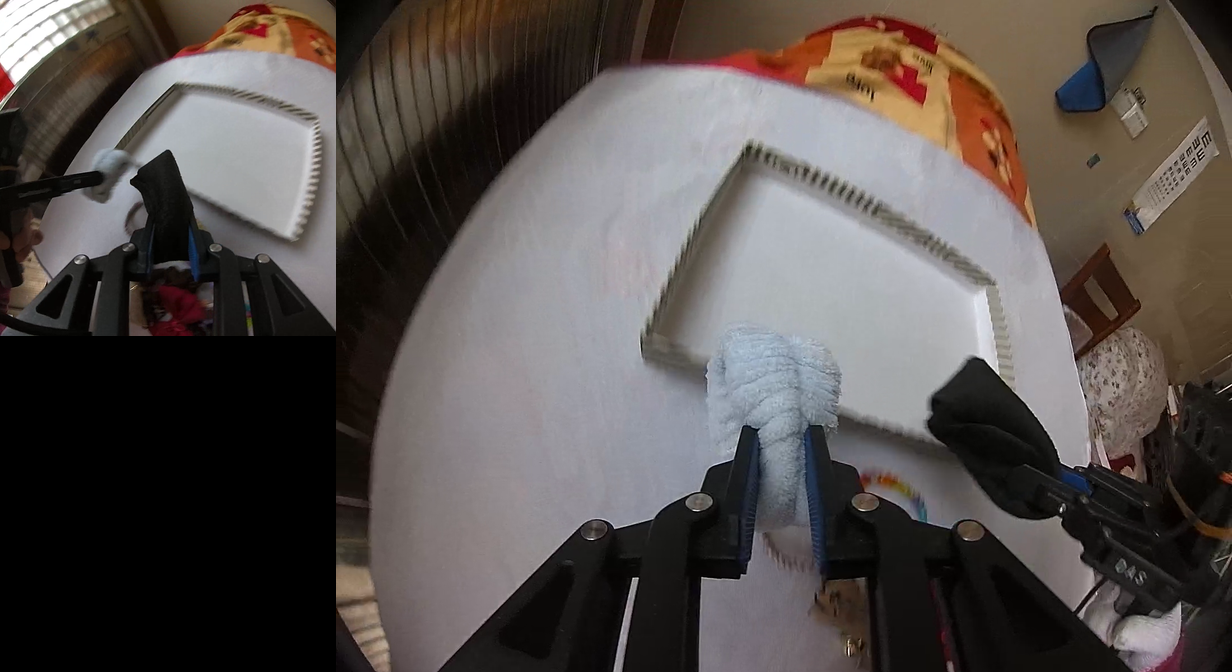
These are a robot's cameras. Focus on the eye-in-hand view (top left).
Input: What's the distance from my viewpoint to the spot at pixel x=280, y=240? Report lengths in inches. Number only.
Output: 6.0
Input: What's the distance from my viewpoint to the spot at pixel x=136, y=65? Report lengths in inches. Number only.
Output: 23.4
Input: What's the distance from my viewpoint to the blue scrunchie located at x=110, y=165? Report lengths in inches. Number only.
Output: 7.8
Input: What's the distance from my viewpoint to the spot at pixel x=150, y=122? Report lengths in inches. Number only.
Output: 13.6
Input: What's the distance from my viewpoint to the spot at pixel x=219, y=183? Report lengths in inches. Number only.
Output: 8.9
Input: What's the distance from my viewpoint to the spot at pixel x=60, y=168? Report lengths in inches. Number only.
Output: 19.0
